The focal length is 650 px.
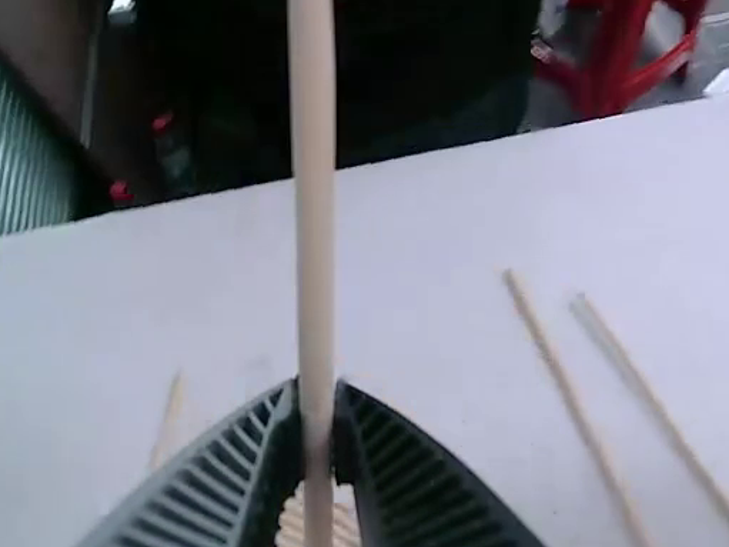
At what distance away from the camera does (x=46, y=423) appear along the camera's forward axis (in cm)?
37.2

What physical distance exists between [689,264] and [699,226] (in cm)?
2.8

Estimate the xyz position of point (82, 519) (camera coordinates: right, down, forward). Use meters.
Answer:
(-0.158, 0.138, 0.358)

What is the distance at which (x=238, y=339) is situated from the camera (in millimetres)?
390

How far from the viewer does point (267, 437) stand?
11.1 centimetres

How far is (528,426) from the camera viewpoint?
360mm

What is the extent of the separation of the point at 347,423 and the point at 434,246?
0.29 m

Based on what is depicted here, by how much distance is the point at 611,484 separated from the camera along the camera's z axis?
1.134 ft

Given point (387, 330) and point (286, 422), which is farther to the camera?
point (387, 330)

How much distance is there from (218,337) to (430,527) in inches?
12.25

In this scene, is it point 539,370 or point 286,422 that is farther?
point 539,370

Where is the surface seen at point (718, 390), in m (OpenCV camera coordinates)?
(0.194, 0.064, 0.366)

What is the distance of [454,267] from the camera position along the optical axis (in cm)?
40.3

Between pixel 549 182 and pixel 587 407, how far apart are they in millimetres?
145

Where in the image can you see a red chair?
[634, 16]

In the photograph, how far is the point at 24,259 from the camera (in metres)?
0.42

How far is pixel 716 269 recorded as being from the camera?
39.5cm
